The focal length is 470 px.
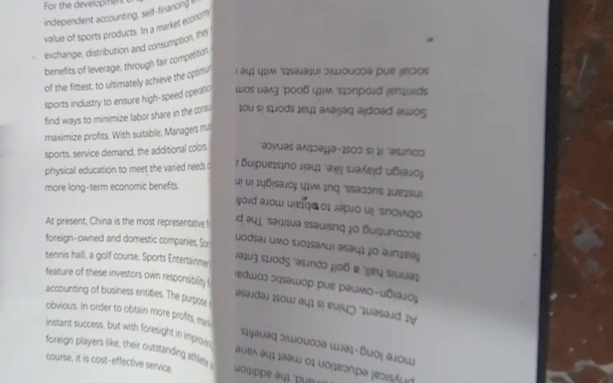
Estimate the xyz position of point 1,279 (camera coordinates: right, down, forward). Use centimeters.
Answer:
(-12.7, 3.5, 17.6)

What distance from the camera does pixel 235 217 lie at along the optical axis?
17.2 centimetres

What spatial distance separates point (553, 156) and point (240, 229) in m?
0.104

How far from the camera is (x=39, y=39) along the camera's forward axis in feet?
0.572

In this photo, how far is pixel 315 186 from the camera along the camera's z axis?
0.559 feet

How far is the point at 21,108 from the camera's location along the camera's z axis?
0.574 feet

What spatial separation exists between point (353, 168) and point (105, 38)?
0.107m

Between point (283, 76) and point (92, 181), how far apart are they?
8.3 cm

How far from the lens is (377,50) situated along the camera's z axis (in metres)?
0.168

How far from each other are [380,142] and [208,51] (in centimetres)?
7.0

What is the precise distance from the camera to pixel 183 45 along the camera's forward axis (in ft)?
0.565

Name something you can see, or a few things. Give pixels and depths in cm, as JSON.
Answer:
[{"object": "white printed paper sheet", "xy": [100, 252], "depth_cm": 17.4}]

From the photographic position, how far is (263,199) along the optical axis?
0.171 meters

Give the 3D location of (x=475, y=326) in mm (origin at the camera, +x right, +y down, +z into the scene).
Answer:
(51, 40, 167)

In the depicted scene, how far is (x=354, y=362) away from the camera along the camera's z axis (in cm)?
17.0
